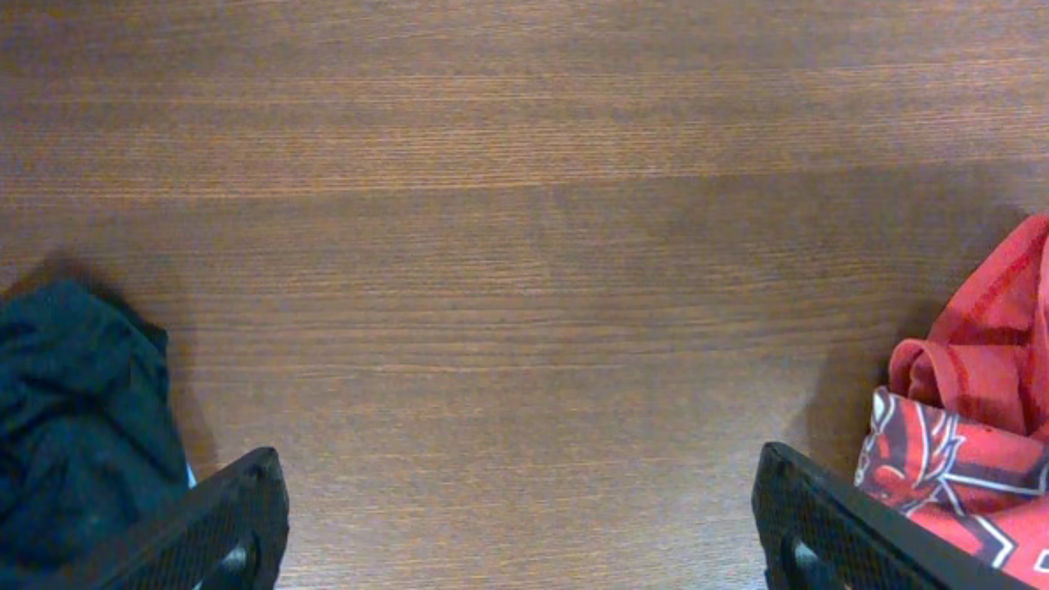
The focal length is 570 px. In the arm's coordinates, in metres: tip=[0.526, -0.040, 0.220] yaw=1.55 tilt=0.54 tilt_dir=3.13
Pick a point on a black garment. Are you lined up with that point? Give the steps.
Black garment: at (71, 448)
Where the gripper would land: (524, 367)
Offset right in the picture ≈ -0.233 m
Offset up in the picture ≈ -0.043 m
Picture right, in the arm's axes = (cos(yaw), sin(yaw)) = (cos(1.55), sin(1.55)) = (0.021, 1.000)
Picture up, in the arm's axes = (-sin(yaw), cos(yaw)) = (-1.000, 0.021)
Move = offset right × picture right + offset up × picture up = -0.233 × (0.021, 1.000) + (-0.043) × (-1.000, 0.021) = (0.038, -0.234) m
Goal = tip + move = (0.526, -0.040) + (0.038, -0.234) = (0.564, -0.274) m
Length of the move = √(0.038² + (-0.234)²) = 0.237 m
Lined up (within 0.02 m)? 0.237 ≥ 0.02, so no
